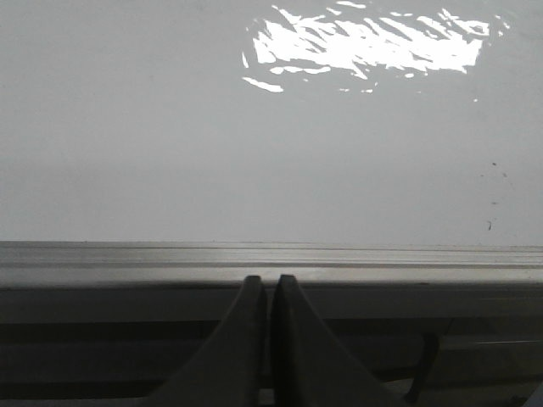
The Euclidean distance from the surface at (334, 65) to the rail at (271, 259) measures 3.8 inches.
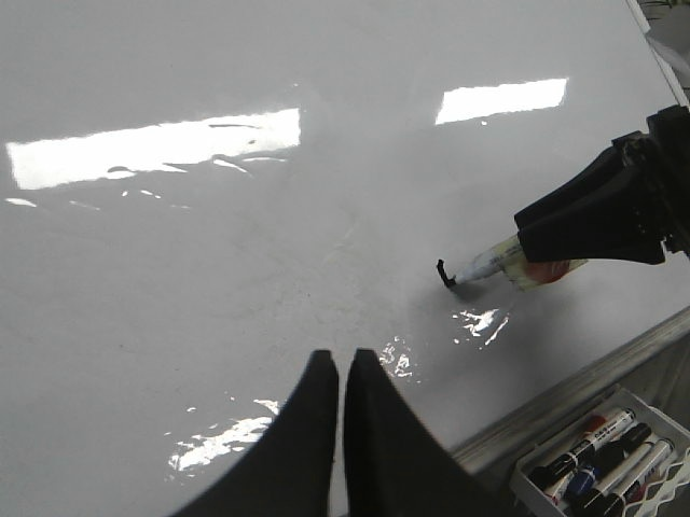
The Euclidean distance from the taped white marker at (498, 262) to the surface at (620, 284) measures 6.8 inches.
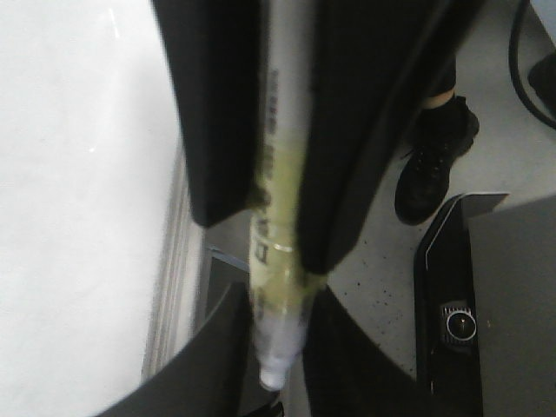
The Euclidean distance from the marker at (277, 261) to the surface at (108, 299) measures 4.6 inches.
